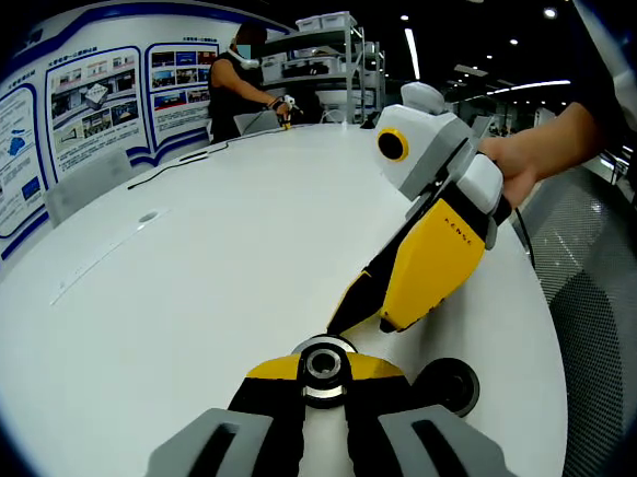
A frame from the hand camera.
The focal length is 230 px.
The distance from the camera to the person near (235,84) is 110.3 centimetres.
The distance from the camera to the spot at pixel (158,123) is 160.0 centimetres.
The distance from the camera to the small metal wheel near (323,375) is 10.8 centimetres.
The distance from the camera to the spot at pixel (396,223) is 28.1 centimetres.
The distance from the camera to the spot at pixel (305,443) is 8.8 centimetres.
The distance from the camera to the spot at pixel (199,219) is 31.8 centimetres.
